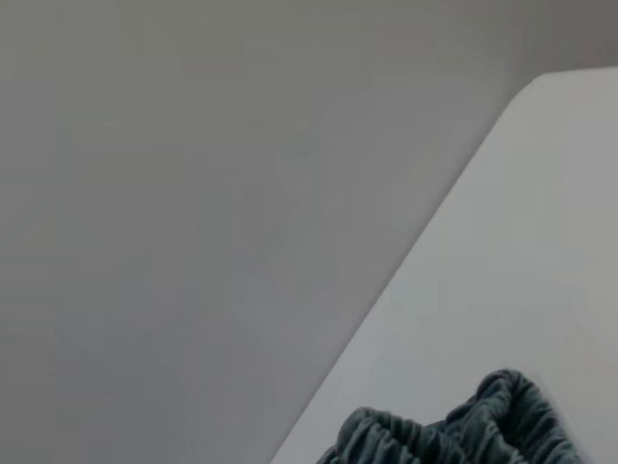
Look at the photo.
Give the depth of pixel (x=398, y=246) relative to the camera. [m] About 0.430 meters
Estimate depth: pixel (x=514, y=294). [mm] About 304 millimeters
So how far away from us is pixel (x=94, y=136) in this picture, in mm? About 345 millimeters
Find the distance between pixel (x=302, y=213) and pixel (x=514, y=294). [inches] About 5.9 inches
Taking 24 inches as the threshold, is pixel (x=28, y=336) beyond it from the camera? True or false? False
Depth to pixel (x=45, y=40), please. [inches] About 12.7 inches
